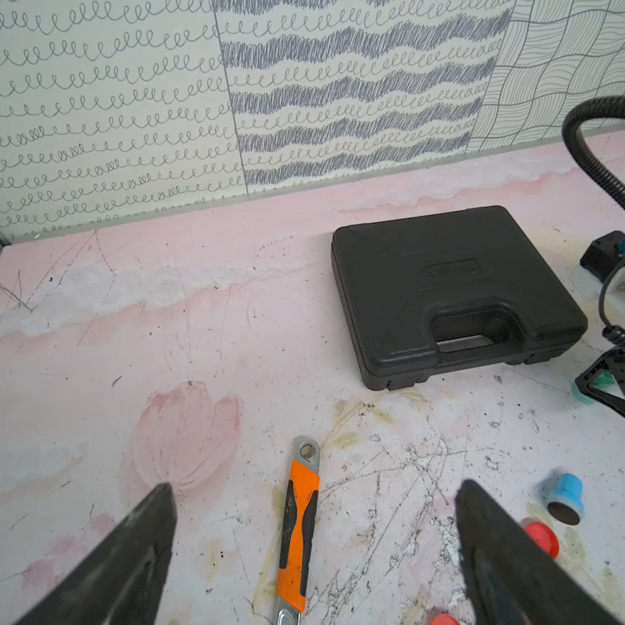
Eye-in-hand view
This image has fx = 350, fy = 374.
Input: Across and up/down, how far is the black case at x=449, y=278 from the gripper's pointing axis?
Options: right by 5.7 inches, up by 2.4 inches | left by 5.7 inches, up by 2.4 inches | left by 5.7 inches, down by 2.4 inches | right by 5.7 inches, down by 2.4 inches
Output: right by 5.7 inches, down by 2.4 inches
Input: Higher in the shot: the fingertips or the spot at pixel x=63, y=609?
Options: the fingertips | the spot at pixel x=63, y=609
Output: the fingertips
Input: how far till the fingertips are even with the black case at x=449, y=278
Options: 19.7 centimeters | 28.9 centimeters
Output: 28.9 centimeters
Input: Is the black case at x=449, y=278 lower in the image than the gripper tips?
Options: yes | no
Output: no
